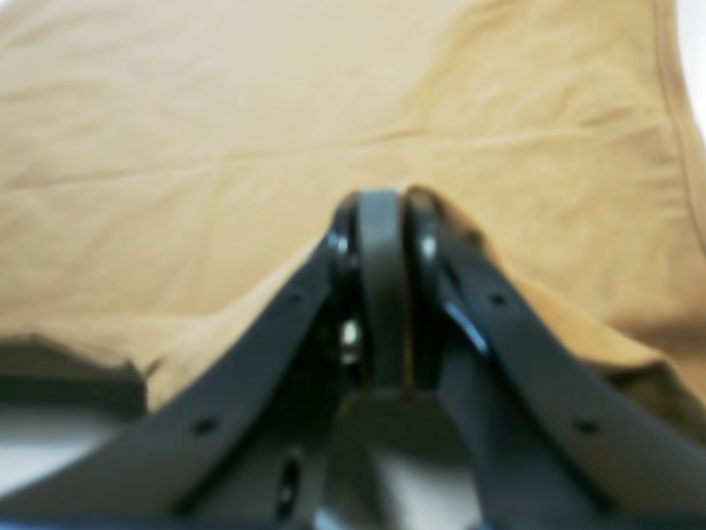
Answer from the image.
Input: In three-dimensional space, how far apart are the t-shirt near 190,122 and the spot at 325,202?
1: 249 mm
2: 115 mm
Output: 2
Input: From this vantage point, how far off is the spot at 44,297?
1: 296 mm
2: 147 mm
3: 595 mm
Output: 1
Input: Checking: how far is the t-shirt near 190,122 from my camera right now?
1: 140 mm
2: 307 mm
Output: 2
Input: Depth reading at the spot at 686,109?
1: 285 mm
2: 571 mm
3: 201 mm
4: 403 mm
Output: 3
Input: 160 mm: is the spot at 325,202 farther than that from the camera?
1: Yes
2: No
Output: 1
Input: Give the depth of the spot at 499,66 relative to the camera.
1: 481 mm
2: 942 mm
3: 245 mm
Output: 3
